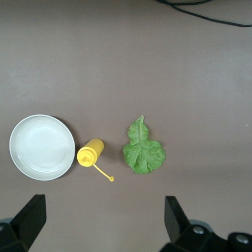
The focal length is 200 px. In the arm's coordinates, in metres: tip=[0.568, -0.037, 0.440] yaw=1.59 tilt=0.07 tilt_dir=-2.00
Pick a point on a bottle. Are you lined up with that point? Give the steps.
Bottle: at (90, 152)
Spot straight below the gripper: (124, 133)
Error right in the picture ~ -0.071 m
Error up in the picture ~ -0.024 m
Picture right, in the arm's axes = (cos(yaw), sin(yaw)) = (cos(1.59), sin(1.59)) = (-0.019, 1.000)
Picture up, in the arm's axes = (-sin(yaw), cos(yaw)) = (-1.000, -0.019)
Move = error right * picture right + error up * picture up = -0.071 * (-0.019, 1.000) + (-0.024) * (-1.000, -0.019) = (0.025, -0.071) m
Target = tip + move = (0.568, -0.037) + (0.025, -0.071) = (0.593, -0.108) m
Length of the move = sqrt(0.025**2 + (-0.071)**2) = 0.075 m
Lined up (within 0.02 m)? 0.075 >= 0.02, so no
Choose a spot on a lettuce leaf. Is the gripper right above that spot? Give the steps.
Lettuce leaf: at (143, 150)
Spot straight below the gripper: (124, 133)
Error right in the picture ~ 0.055 m
Error up in the picture ~ -0.047 m
Picture right, in the arm's axes = (cos(yaw), sin(yaw)) = (cos(1.59), sin(1.59)) = (-0.019, 1.000)
Picture up, in the arm's axes = (-sin(yaw), cos(yaw)) = (-1.000, -0.019)
Move = error right * picture right + error up * picture up = 0.055 * (-0.019, 1.000) + (-0.047) * (-1.000, -0.019) = (0.046, 0.056) m
Target = tip + move = (0.568, -0.037) + (0.046, 0.056) = (0.614, 0.019) m
Length of the move = sqrt(0.046**2 + 0.056**2) = 0.072 m
Lined up (within 0.02 m)? 0.072 >= 0.02, so no
